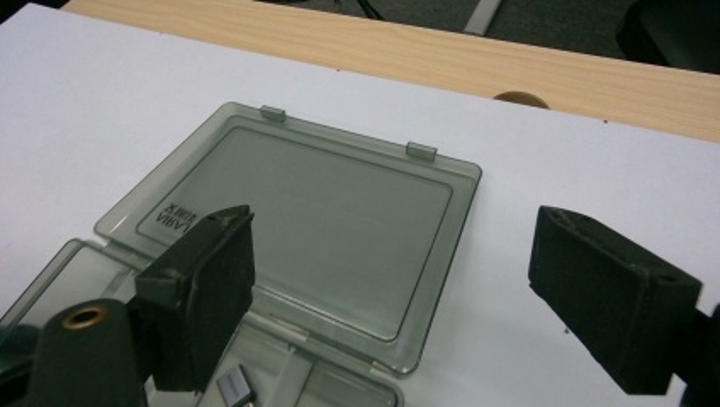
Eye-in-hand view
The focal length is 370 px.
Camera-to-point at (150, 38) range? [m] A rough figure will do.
The camera is 0.36 m from the point at (150, 38).
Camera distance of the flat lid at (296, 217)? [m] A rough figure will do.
The depth is 0.24 m.
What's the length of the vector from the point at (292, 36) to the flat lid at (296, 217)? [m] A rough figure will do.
The distance is about 0.22 m.
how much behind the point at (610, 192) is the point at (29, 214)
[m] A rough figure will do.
0.05 m behind.
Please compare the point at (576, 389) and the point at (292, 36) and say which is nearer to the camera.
The closer one is the point at (576, 389).
